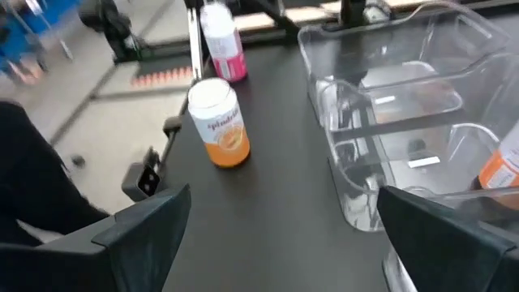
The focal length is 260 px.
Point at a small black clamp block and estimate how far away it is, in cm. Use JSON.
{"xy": [141, 181], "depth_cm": 37.0}
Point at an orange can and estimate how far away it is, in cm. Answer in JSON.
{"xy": [213, 106], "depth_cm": 32.6}
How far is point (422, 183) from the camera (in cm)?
33.7
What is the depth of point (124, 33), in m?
0.684
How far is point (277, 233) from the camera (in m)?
0.329
